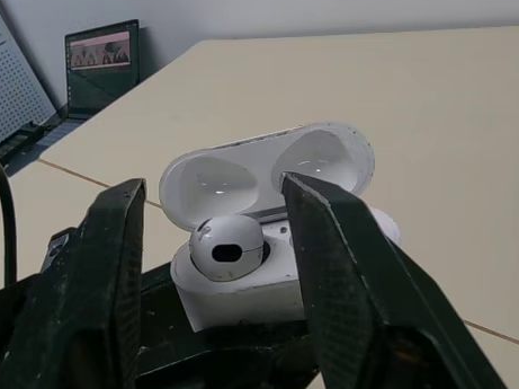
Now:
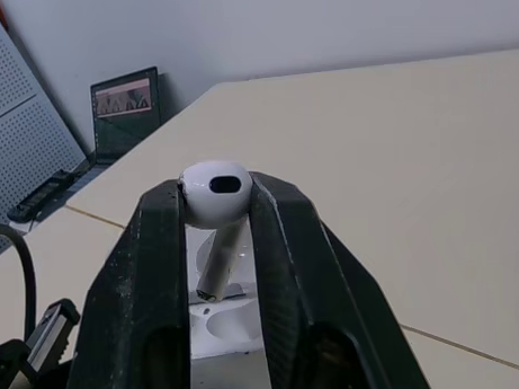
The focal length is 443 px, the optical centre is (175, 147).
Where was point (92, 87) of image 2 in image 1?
[67, 37]
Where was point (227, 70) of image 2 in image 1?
[213, 28]
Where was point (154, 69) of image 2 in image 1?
[136, 22]
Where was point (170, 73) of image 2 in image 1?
[152, 27]
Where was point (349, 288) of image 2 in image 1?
on the gripper
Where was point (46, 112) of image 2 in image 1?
[16, 61]
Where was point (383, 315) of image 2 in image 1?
on the gripper
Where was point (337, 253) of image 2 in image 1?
on the gripper
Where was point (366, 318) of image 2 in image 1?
on the gripper
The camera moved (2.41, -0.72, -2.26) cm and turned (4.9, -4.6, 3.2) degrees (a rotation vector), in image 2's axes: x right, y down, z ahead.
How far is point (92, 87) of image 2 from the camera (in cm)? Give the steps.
Same point in image 1: (67, 37)
Lens distortion: small
Corrected for the turn = (67, 37) rotated by (-4.9, 4.6, -3.2) degrees = (101, 83)
Shift in x = 101 - 92 = 9 px, too small to triangulate
Depth by eye: about 112.1 cm
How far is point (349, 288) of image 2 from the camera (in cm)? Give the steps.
Same point in image 1: it moves with the camera, so can't triangulate
Depth by eye: about 6.4 cm
